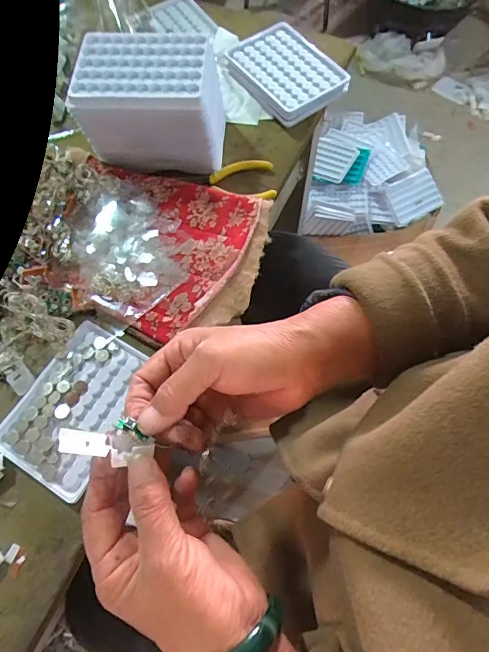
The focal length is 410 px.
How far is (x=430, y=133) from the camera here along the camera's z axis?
54.55 inches

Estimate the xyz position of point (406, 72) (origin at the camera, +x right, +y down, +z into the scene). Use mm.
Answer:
(577, -903, 1456)

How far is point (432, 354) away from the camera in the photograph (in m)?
0.272

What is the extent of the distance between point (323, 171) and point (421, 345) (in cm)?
70.4

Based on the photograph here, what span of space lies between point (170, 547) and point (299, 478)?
190 mm

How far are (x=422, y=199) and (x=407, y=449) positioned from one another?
85.1 cm

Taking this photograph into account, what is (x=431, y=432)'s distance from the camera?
187 millimetres

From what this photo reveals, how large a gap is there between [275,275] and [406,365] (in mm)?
223

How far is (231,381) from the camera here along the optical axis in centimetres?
24.5

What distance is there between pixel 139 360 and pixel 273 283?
0.599ft

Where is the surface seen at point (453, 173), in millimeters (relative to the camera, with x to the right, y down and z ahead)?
(684, -500, 1342)

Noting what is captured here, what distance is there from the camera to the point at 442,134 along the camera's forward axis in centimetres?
141.5

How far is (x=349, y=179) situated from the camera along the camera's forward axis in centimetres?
87.5

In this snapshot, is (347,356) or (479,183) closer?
(347,356)

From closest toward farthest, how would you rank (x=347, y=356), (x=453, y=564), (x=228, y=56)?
1. (x=453, y=564)
2. (x=347, y=356)
3. (x=228, y=56)

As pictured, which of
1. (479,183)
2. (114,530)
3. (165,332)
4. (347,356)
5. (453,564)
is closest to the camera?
(453,564)

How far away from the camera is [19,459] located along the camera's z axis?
1.092 feet

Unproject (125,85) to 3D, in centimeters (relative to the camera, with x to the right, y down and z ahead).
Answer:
(-10.7, -21.6, 36.8)

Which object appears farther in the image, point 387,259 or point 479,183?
point 479,183

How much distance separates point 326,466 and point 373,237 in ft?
2.189

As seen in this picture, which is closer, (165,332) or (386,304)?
(386,304)

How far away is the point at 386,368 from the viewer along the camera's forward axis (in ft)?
0.932

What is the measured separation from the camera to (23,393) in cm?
36.3
